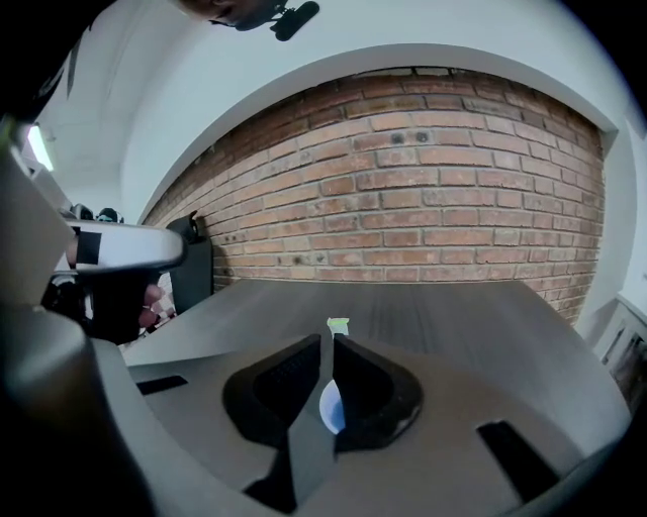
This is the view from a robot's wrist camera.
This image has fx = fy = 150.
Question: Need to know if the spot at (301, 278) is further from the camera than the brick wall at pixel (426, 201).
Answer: Yes.

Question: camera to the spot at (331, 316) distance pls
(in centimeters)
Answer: ~35.7 cm.

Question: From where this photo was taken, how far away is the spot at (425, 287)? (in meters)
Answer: ~0.395 m.

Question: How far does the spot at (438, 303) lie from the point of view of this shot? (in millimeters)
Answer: ~320 mm.

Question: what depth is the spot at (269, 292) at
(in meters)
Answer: ~0.519 m.

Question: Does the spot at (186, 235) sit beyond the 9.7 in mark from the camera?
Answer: Yes.

